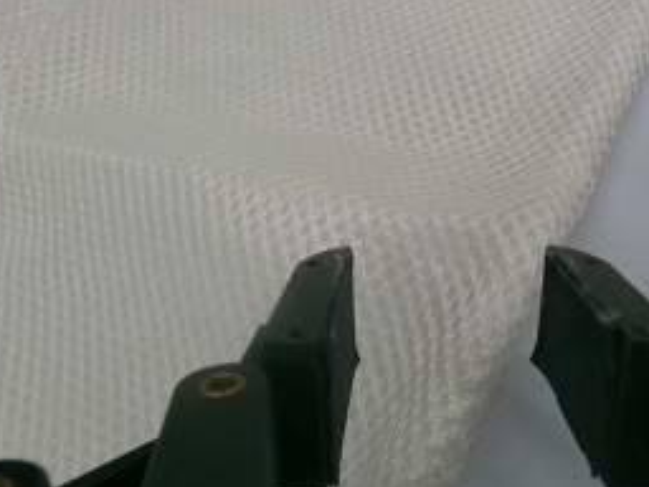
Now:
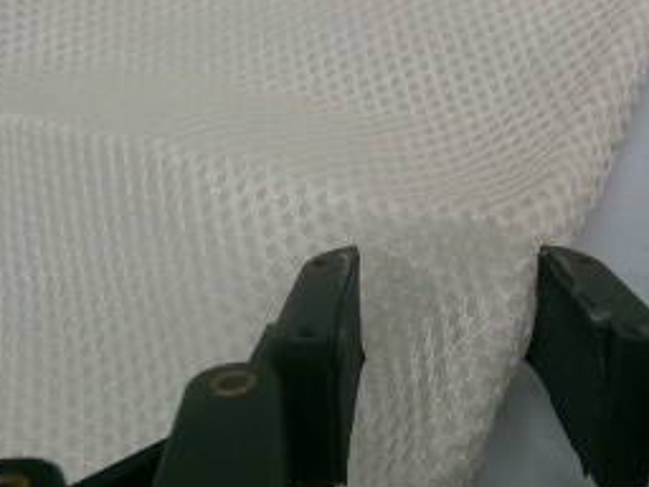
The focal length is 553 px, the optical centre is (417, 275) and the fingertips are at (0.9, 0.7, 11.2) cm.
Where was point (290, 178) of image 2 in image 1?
[310, 195]
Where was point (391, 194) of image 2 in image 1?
[398, 205]
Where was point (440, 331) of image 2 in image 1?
[438, 333]
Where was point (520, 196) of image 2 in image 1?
[512, 208]
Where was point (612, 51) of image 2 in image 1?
[590, 93]
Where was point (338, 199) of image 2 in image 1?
[351, 210]
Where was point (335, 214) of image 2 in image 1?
[349, 222]
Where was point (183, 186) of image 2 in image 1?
[217, 204]
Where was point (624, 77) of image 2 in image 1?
[602, 114]
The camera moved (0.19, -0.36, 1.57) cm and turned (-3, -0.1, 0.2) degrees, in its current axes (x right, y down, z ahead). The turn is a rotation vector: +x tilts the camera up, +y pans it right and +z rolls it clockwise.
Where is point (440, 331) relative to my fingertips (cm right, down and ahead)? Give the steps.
Same point in image 1: (438, 333)
Lens distortion: small
With the camera's turn undone = (438, 333) rotated by (3, 0.1, -0.2) degrees = (439, 304)
Shift in y = 304 - 331 = -27 px
Pixels from centre = 304 - 275 = 29 px
Depth = (focal length * move down - pixels from centre * move ahead) / shift = (553 * (-0.36) - 29 * 1.57) / (-27) = (-199.08 - 45.53) / (-27) = -244.61 / (-27) = 9.1 cm
Right of the camera = (x - centre x) * depth / focal length = (440 - 417) * 9.1 / 553 = 0.4 cm
Down from the camera = (y - centre y) * depth / focal length = (331 - 275) * 9.1 / 553 = 0.9 cm
Offset = (right, down, depth) - fingertips = (0.4, 0.9, 9.1) - (0.9, 0.7, 11.2) = (-0.5, 0.2, -2.1) cm
Between the fingers? yes
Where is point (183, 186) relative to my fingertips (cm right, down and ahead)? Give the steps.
Same point in image 1: (217, 204)
Lens distortion: small
With the camera's turn undone = (217, 204) rotated by (3, 0.1, -0.2) degrees = (216, 175)
Shift in x = 216 - 183 = 33 px
Pixels from centre = 216 - 417 = -201 px
Depth = (focal length * move right - pixels from centre * move ahead) / shift = (553 * 0.19 - (-201) * 1.57) / 33 = (105.07 - (-315.57)) / 33 = 420.64 / 33 = 12.7 cm
Right of the camera = (x - centre x) * depth / focal length = (183 - 417) * 12.7 / 553 = -5.4 cm
Down from the camera = (y - centre y) * depth / focal length = (186 - 275) * 12.7 / 553 = -2.0 cm
Offset = (right, down, depth) - fingertips = (-5.4, -2.0, 12.7) - (0.9, 0.7, 11.2) = (-6.3, -2.7, 1.5) cm
Between the fingers? no
